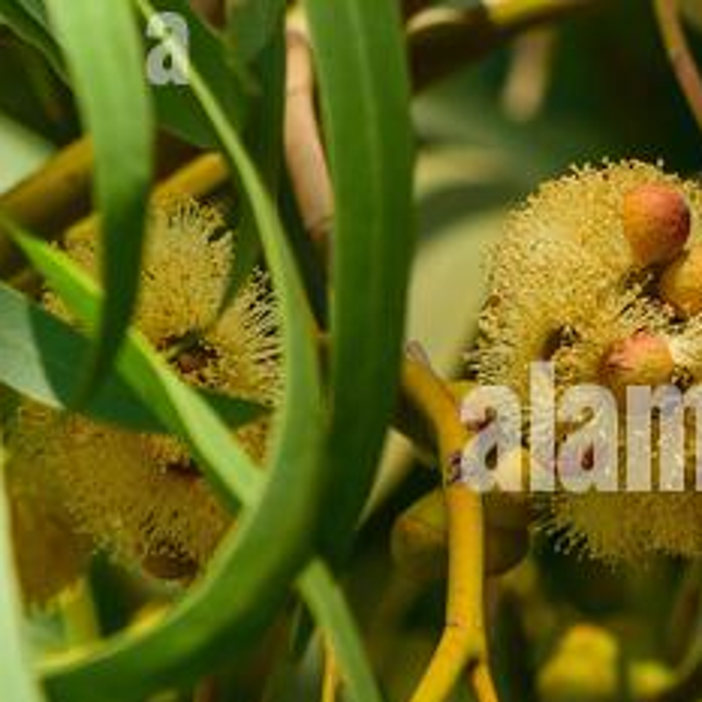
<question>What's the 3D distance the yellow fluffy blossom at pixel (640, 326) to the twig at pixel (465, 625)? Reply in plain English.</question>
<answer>Somewhere around 0.035 meters.</answer>
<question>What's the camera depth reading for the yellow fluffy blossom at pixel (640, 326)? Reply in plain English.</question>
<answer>That's 0.406 meters.</answer>
